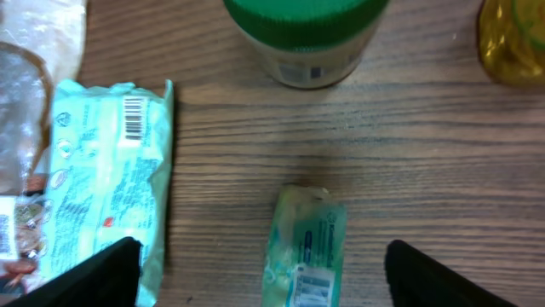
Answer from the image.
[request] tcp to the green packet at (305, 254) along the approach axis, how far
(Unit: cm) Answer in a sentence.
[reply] In the gripper's forward direction, the gap from the tips to the green packet at (305, 254) measures 1.2 cm.
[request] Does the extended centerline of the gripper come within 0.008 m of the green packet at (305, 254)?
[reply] No
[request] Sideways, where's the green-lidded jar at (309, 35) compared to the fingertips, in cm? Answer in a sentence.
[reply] The off-center distance of the green-lidded jar at (309, 35) from the gripper centerline is 1.3 cm to the right.
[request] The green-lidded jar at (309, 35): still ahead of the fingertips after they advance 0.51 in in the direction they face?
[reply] Yes
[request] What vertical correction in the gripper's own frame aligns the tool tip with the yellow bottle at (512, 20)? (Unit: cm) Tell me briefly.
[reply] Shift 7.4 cm up.
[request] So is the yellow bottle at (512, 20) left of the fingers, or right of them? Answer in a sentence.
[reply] To grasp the yellow bottle at (512, 20), the jaws have to slide right.
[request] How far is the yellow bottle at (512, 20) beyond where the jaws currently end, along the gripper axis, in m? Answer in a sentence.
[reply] The approach depth from the fingertips to the yellow bottle at (512, 20) is about 0.065 m.
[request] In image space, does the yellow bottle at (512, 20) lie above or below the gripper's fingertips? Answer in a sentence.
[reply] In the image, the yellow bottle at (512, 20) is above the gripper's fingertips.
